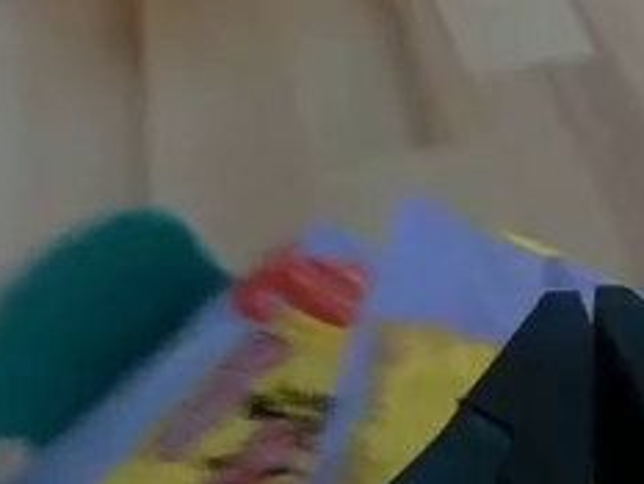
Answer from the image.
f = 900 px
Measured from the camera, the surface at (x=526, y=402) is 2.9 inches away.
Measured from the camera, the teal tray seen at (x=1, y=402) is 5.8 inches away.
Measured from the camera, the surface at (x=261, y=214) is 9.2 inches away.
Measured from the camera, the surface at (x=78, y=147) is 10.2 inches away.
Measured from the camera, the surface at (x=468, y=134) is 9.6 inches away.
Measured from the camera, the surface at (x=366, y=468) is 4.9 inches away.
